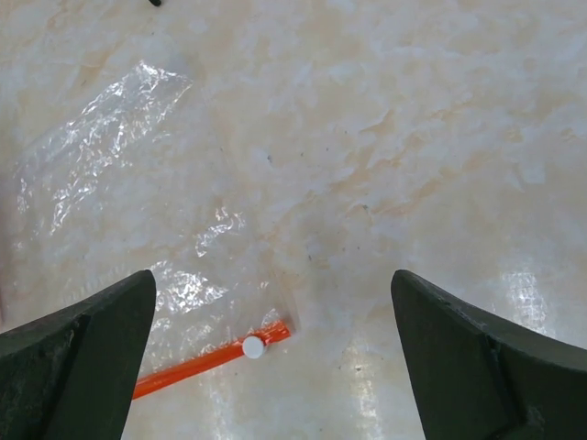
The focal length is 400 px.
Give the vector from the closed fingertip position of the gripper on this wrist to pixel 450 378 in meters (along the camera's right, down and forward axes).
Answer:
(0.047, 0.018, -0.049)

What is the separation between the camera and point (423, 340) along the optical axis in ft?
0.390

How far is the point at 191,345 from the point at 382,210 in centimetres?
17.5

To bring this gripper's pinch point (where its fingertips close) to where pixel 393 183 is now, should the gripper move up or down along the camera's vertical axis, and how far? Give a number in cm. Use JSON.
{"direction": "up", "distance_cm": 4.6}

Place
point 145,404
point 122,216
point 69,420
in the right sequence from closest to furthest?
point 69,420 → point 145,404 → point 122,216

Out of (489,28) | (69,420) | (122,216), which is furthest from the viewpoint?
(122,216)

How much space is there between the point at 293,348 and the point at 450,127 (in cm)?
18.6

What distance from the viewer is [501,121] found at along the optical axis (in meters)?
0.260

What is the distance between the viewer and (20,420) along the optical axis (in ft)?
0.229

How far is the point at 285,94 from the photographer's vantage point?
0.312m

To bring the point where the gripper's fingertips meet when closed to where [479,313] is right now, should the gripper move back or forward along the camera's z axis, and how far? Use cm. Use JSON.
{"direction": "back", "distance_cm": 4.6}

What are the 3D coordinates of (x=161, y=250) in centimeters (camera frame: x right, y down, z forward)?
(-10.9, 2.5, 32.4)

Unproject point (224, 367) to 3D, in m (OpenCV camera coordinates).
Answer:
(-0.051, 0.109, 0.291)

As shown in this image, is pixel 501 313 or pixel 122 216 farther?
pixel 122 216

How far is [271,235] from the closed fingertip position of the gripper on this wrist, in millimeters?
148

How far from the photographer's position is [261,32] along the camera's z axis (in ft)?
1.079

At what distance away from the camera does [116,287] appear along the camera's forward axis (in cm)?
12.0

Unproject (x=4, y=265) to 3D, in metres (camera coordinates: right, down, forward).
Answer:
(-0.284, 0.045, 0.378)

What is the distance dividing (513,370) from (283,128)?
258mm

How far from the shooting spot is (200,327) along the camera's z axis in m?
0.302

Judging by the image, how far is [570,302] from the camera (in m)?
0.231

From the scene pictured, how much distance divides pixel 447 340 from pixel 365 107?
0.219 metres

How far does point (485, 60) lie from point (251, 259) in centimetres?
21.3

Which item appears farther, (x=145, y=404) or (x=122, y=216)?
(x=122, y=216)

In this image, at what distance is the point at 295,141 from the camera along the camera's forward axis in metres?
0.303

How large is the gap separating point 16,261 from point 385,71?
0.376m

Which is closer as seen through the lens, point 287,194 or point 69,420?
point 69,420
